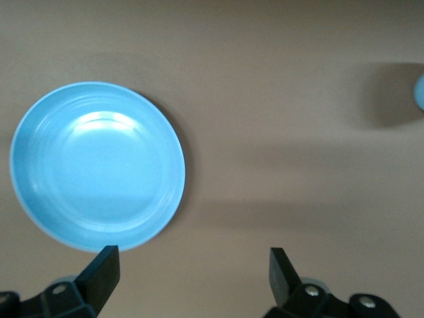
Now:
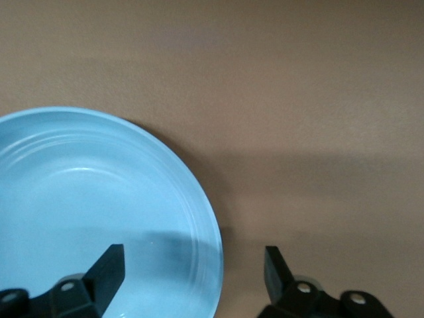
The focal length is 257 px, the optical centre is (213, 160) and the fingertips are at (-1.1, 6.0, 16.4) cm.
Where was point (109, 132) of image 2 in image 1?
[122, 97]
